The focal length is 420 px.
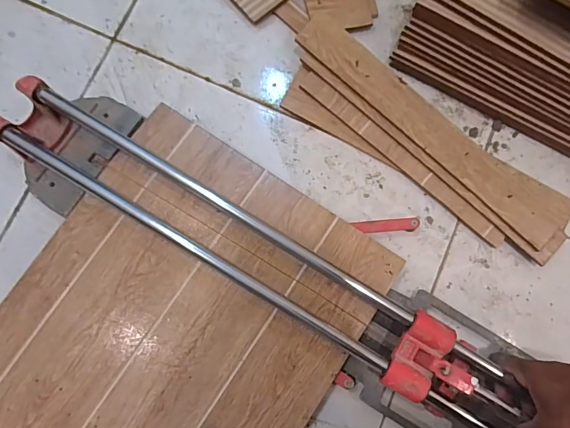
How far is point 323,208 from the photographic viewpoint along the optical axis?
49.9 centimetres

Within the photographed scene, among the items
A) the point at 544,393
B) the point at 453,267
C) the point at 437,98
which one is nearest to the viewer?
the point at 544,393

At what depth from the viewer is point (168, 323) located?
18.67 inches

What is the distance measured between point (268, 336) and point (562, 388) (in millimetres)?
298

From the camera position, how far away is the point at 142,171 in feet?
1.681

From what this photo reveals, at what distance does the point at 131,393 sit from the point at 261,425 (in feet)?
0.476

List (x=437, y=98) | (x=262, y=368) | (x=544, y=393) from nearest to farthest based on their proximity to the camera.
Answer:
(x=544, y=393) < (x=262, y=368) < (x=437, y=98)

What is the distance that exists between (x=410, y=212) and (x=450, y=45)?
20.0 centimetres

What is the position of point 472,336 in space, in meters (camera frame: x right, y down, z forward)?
(0.235, 0.153, 0.485)

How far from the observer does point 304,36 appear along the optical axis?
0.537 metres

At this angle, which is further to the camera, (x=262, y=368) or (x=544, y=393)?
(x=262, y=368)

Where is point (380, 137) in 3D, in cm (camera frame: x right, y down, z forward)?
(12.3, -9.5, 52.8)

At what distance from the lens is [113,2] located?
23.83 inches

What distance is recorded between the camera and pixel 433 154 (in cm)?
50.6

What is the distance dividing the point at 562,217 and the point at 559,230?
0.022 meters

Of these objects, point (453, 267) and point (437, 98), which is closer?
point (453, 267)

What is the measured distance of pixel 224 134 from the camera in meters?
0.553

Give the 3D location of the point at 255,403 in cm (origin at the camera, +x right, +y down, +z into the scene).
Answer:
(-3.1, 21.0, 45.0)

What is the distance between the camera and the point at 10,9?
0.603 m

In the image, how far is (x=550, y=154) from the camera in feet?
1.755

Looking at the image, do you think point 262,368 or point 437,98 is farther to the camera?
point 437,98

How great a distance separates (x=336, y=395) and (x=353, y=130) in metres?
0.327

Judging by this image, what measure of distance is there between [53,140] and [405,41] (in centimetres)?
43.0
